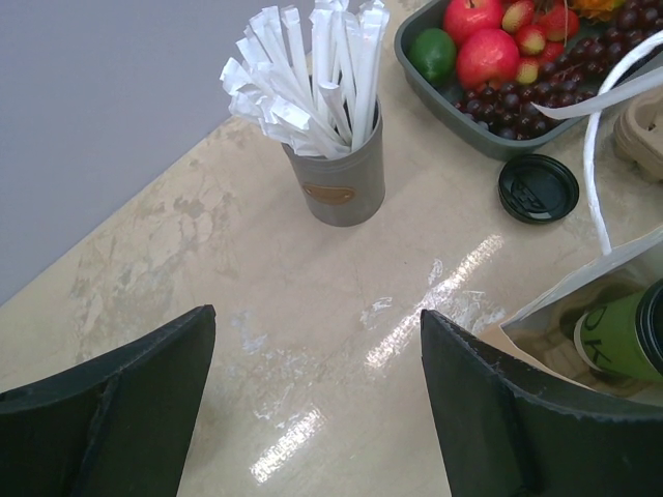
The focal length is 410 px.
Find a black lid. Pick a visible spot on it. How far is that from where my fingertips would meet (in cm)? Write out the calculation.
Where the fingertips would meet: pixel (315, 318), depth ≈ 14.8 cm
Black lid: pixel (540, 192), depth ≈ 48.9 cm
Forward = object depth - fingertip depth = 48.9 - 14.8 = 34.1 cm
Right of the fingertips ≈ 25.4 cm
Down from the fingertips ≈ -9.7 cm
Distance = sqrt(forward^2 + right^2 + down^2) = sqrt(34.1^2 + 25.4^2 + (-9.7)^2) = 43.6 cm
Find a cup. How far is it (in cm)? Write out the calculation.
Position in the image: (344, 188)
Edge pixels: (303, 192), (382, 156)
Size in the image = sqrt((382 - 303)^2 + (192 - 156)^2) = 87 px
Physical size ≈ 9.4 cm
Distance from the camera = focal length * physical size / size in the image = 410 * 9.4 / 87 = 44.3 cm
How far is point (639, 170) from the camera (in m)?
0.493
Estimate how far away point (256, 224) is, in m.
0.533
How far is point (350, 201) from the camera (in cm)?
45.1
